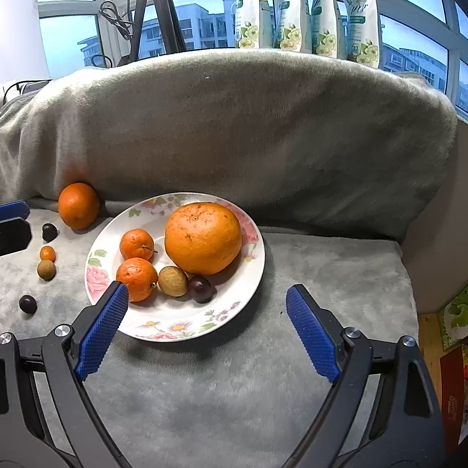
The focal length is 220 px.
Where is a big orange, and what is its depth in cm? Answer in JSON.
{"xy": [202, 242], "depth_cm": 18.0}
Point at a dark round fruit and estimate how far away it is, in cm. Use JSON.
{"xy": [200, 290], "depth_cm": 18.4}
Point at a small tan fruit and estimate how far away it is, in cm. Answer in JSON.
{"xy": [172, 280], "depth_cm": 19.1}
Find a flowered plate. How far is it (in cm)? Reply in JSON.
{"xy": [160, 317], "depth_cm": 17.8}
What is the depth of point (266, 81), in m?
0.15
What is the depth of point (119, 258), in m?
0.23
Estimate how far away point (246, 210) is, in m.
0.25
